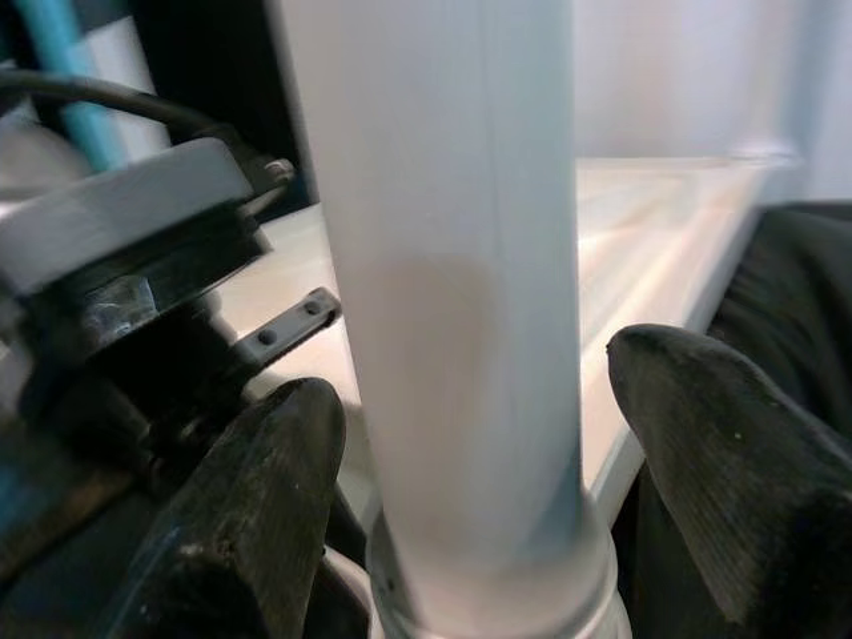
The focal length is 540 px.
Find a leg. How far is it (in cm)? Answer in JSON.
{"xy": [438, 268], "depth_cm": 8.0}
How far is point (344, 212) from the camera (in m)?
0.079
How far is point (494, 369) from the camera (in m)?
0.085
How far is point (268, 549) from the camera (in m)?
0.062
